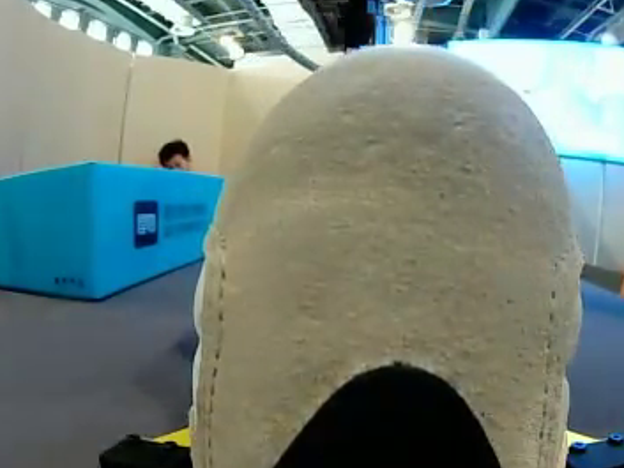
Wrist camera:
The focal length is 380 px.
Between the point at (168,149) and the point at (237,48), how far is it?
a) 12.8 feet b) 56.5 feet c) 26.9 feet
a
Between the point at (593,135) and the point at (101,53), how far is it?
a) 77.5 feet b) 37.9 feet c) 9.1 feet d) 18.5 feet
c
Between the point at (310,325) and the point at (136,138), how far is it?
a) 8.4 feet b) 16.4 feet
a
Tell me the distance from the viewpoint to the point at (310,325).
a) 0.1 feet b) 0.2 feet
b
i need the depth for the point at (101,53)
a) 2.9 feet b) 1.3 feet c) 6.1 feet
c
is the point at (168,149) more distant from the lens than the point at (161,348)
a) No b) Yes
b
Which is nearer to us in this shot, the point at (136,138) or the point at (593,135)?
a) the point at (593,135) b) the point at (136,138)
a
